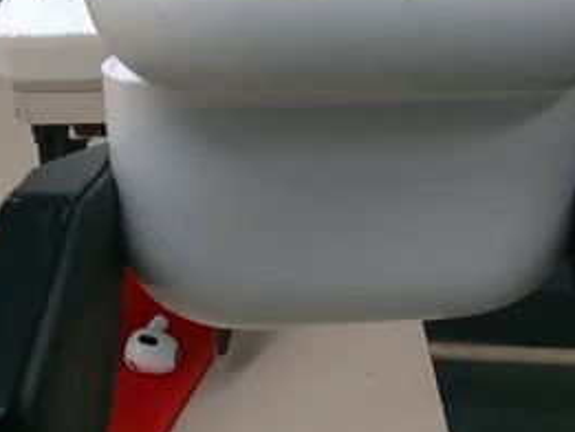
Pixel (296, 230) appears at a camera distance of 3.4 in.
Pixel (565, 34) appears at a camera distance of 2.8 in.
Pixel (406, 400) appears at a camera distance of 10.1 in.
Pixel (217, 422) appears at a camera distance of 10.2 in.
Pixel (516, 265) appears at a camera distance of 3.5 in.
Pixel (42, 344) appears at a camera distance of 2.5 in.
